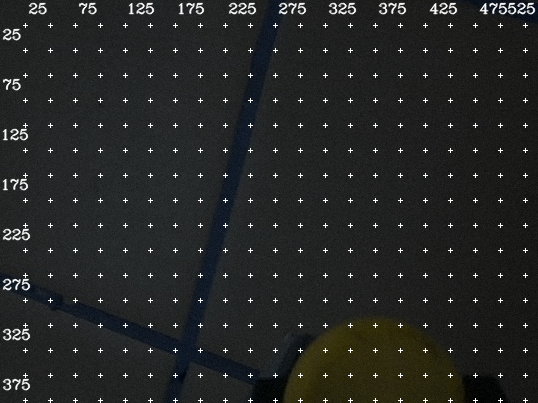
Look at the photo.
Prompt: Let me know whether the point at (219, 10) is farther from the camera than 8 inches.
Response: yes

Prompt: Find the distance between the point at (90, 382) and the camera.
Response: 18.4 inches

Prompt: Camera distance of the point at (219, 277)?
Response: 16.9 inches

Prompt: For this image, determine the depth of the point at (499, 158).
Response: 14.3 inches

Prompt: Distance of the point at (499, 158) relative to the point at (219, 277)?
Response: 7.0 inches

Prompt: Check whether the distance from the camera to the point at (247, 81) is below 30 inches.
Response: yes

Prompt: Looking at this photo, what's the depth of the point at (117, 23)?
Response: 16.9 inches

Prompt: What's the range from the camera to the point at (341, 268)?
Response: 15.8 inches

